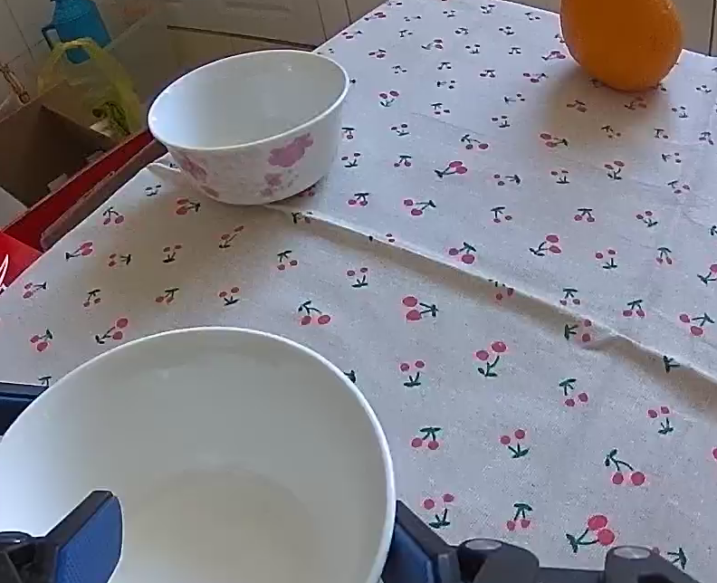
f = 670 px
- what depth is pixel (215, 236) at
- about 35.5cm
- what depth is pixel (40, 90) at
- about 123.2cm
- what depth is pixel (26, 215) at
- about 76.6cm
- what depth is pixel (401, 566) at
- about 11.4cm
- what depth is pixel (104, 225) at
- about 37.7cm
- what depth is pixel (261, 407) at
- about 16.1cm
